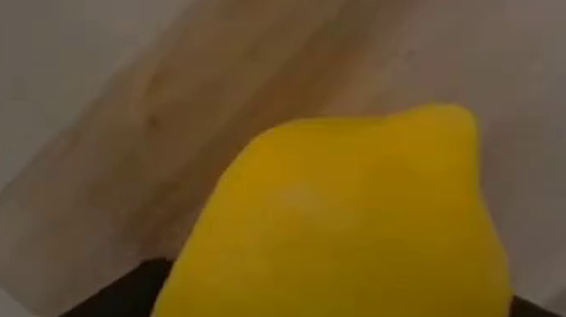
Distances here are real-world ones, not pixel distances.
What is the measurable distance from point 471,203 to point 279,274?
1.07 inches

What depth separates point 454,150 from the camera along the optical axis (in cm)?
7.3

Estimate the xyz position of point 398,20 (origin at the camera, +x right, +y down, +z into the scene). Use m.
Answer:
(0.019, -0.023, 0.095)

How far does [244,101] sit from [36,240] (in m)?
0.049

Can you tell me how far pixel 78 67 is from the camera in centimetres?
9.1

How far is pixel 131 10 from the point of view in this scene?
0.089 metres

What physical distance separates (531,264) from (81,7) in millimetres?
102

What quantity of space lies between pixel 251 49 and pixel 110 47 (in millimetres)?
24

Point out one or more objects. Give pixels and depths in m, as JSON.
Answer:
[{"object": "yellow lemon", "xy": [331, 297], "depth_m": 0.069}]

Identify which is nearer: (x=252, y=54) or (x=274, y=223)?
(x=274, y=223)

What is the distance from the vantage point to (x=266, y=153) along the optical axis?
2.85 inches

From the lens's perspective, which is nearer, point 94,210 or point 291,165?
point 291,165

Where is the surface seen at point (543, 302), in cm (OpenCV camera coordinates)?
(5.7, 3.2, 12.1)

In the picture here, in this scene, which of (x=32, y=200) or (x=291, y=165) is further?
(x=32, y=200)

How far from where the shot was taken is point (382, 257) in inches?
2.71

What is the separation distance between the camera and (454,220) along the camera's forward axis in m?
0.071

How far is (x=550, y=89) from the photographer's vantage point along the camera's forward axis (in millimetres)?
102

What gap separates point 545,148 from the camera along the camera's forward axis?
0.107 m
